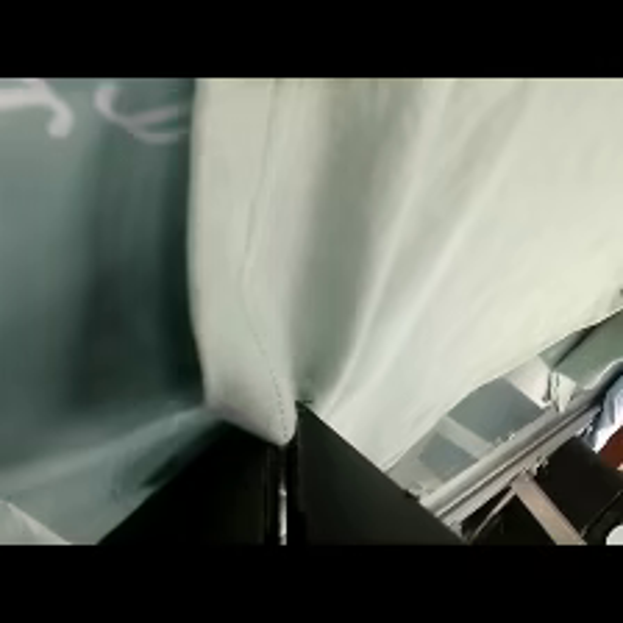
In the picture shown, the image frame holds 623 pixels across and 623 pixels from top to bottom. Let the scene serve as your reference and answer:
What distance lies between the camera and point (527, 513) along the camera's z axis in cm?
68.2

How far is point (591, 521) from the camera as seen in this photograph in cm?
65.2

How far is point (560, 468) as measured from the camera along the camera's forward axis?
27.05 inches

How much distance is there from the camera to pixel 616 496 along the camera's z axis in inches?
25.81

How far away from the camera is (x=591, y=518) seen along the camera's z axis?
2.143ft
